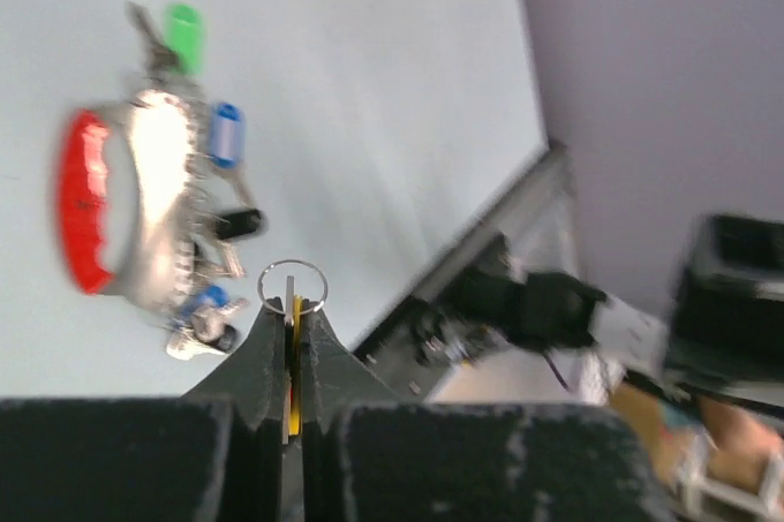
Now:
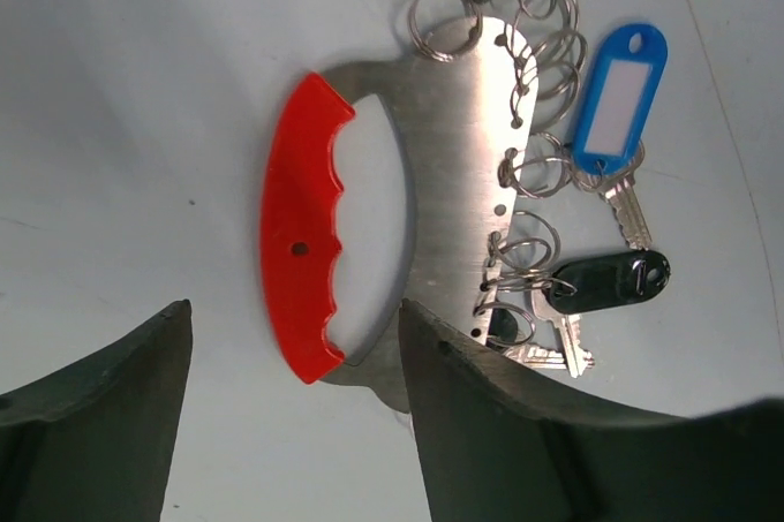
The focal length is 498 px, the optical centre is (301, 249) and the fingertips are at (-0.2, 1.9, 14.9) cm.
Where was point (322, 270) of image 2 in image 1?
[96, 217]
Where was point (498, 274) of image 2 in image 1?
[190, 221]
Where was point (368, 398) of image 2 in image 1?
[123, 304]
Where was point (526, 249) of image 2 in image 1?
[201, 207]
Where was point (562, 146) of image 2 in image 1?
[209, 155]
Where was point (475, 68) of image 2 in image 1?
[163, 114]
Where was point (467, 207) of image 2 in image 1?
[170, 184]
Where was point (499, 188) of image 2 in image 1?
[186, 173]
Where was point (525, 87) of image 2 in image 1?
[190, 126]
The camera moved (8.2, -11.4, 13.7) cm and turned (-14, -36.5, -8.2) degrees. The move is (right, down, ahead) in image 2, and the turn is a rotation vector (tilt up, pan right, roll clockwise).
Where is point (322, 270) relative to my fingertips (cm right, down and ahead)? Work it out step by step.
Match in image 1: (96, 217)
Lens distortion: small
With the camera's turn undone = (96, 217) rotated by (14, 36.5, 8.2) degrees = (441, 85)
Disparity in y = 85 − 270 = -185 px
Pixels from centre = 85 − 249 = -164 px
Depth = (focal length × move down − pixels from centre × move ahead) / disparity = (498 × (-11.4) − (-164) × 13.7) / (-185) = (-5677.2 − (-2246.8)) / (-185) = -3430.4 / (-185) = 18.5 cm
Right of the camera = (x − centre x) × depth / focal length = (322 − 301) × 18.5 / 498 = 0.8 cm
Down from the camera = (y − centre y) × depth / focal length = (270 − 249) × 18.5 / 498 = 0.8 cm
Offset = (right, down, depth) − fingertips = (0.8, 0.8, 18.5) − (-0.2, 1.9, 14.9) = (1.0, -1.1, 3.6) cm
Between the fingers? no
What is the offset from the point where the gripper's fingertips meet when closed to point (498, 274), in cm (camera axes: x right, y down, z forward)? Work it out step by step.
Match in image 1: (190, 221)
Lens distortion: small
With the camera's turn undone = (190, 221) rotated by (14, 36.5, 8.2) degrees = (542, 91)
Disparity in y = 91 − 274 = -183 px
Pixels from centre = 91 − 249 = -158 px
Depth = (focal length × move down − pixels from centre × move ahead) / disparity = (498 × (-11.4) − (-158) × 13.7) / (-183) = (-5677.2 − (-2164.6)) / (-183) = -3512.6 / (-183) = 19.2 cm
Right of the camera = (x − centre x) × depth / focal length = (498 − 301) × 19.2 / 498 = 7.6 cm
Down from the camera = (y − centre y) × depth / focal length = (274 − 249) × 19.2 / 498 = 1.0 cm
Offset = (right, down, depth) − fingertips = (7.6, 1.0, 19.2) − (-0.2, 1.9, 14.9) = (7.8, -0.9, 4.3) cm
Between the fingers? no
